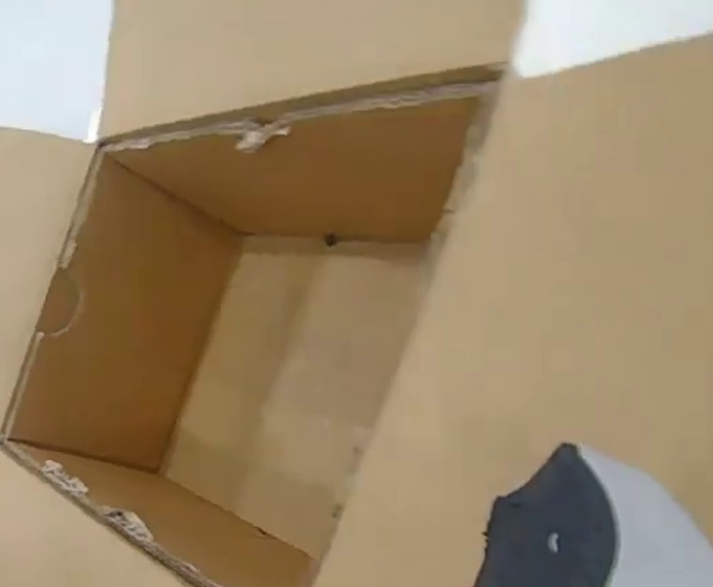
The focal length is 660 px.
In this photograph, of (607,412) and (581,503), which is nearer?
(581,503)

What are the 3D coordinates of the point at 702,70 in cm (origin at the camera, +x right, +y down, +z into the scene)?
(9.0, -5.8, 21.5)

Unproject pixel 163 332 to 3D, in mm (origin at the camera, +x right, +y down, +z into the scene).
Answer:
(-157, 30, 527)

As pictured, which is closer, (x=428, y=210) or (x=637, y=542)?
(x=637, y=542)

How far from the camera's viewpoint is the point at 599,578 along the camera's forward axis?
81 millimetres

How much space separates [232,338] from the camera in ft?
1.811

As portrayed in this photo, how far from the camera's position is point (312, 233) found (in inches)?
20.68

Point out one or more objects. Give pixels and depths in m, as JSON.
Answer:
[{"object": "box", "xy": [127, 327], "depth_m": 0.499}]

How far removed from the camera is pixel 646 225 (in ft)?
0.691

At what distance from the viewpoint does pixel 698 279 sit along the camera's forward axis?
19.3cm

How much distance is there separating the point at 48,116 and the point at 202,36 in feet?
8.600

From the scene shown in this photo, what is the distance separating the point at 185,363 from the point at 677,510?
0.491 m

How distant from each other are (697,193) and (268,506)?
0.347 m

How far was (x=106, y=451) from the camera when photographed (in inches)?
19.34

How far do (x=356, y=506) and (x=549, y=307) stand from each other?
0.095 m

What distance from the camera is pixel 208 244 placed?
0.555 metres

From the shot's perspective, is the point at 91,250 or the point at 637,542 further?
the point at 91,250

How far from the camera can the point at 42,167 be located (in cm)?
48.1
